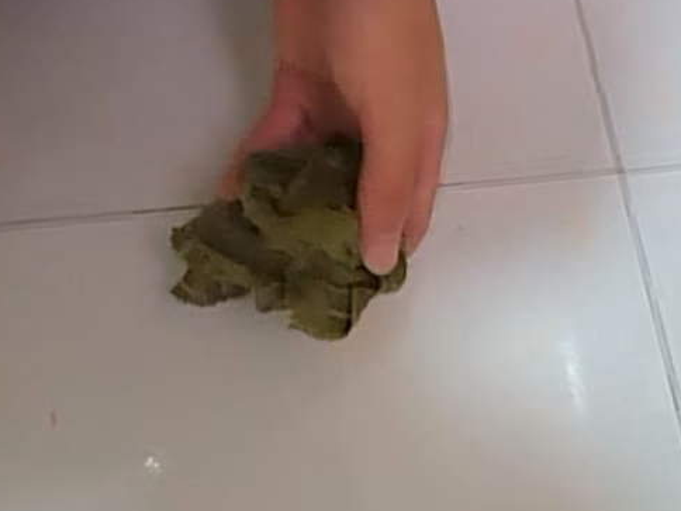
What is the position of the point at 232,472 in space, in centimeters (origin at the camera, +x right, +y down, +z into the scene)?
(-4.7, 9.5, 40.8)

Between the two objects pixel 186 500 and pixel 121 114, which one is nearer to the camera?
pixel 186 500

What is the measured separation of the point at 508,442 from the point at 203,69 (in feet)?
0.744

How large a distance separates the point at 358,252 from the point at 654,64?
21.7 centimetres

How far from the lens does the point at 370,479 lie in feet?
1.339

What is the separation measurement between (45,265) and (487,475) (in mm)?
215

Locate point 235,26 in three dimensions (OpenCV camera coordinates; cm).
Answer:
(-5.2, -11.3, 46.3)

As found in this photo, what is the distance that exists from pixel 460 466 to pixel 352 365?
0.214ft

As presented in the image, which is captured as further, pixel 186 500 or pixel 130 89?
pixel 130 89

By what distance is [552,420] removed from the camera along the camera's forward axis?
16.01 inches

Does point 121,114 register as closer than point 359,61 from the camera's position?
No

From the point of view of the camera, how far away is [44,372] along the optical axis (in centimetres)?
40.2

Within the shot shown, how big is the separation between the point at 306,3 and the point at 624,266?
7.48 inches

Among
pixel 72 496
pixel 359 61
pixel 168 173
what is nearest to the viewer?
pixel 359 61

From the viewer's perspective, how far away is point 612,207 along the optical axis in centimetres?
43.7

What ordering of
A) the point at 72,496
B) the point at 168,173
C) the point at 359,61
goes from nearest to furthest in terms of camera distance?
the point at 359,61 < the point at 72,496 < the point at 168,173

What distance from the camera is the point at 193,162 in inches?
17.31

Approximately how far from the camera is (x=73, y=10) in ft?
1.522

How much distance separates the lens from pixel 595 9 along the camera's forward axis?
48.0cm

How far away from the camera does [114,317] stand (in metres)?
0.415

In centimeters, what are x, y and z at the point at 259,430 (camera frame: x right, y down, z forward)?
(-3.6, 7.7, 41.4)

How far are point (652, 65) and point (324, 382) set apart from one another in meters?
0.231

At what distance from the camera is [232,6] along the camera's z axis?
1.531ft
